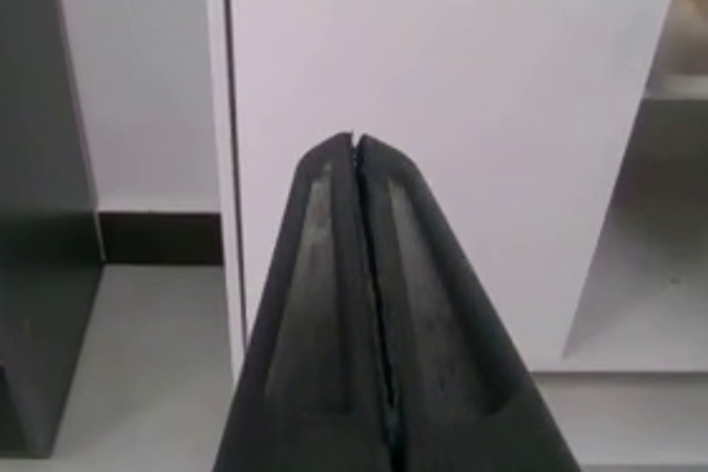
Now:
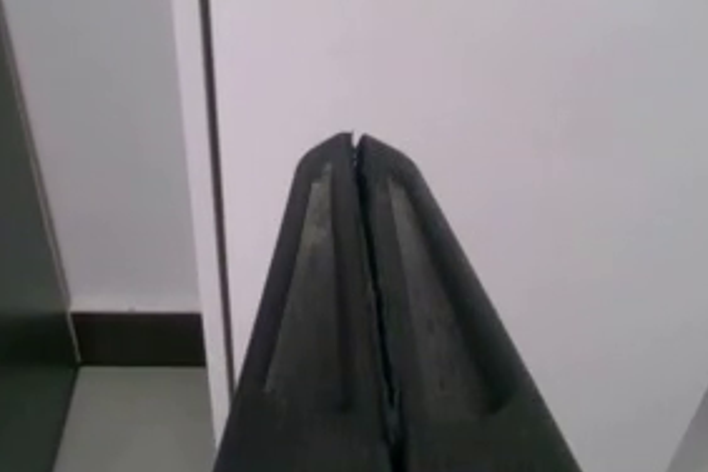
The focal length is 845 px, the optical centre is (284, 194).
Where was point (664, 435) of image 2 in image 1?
[580, 252]
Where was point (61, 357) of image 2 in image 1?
[88, 257]
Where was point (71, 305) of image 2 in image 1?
[98, 205]
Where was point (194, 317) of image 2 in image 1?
[213, 217]
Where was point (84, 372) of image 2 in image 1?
[108, 270]
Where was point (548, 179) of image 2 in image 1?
[474, 18]
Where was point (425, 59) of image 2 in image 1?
out of view
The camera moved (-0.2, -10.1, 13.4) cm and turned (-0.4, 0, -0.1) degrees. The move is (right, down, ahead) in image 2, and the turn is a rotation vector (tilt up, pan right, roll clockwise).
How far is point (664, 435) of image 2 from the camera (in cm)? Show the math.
Match in image 1: (580, 252)
Lens distortion: small
With the camera's turn undone = (580, 252) rotated by (0.4, 0, 0.1) degrees = (580, 247)
Shift in y = 247 − 435 = -188 px
Pixels from centre = 247 − 194 = 53 px
Depth = (focal length × move down − pixels from centre × move ahead) / shift = (845 × (-10.1) − 53 × 13.4) / (-188) = (-8534.5 − 710.2) / (-188) = -9244.7 / (-188) = 49.2 cm
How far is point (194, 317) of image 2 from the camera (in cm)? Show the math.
Match in image 1: (213, 217)
Lens distortion: small
With the camera's turn undone = (213, 217) rotated by (0.4, 0, 0.1) degrees = (213, 211)
Shift in y = 211 − 317 = -106 px
Pixels from centre = 211 − 194 = 17 px
Depth = (focal length × move down − pixels from centre × move ahead) / shift = (845 × (-10.1) − 17 × 13.4) / (-106) = (-8534.5 − 227.8) / (-106) = -8762.3 / (-106) = 82.7 cm
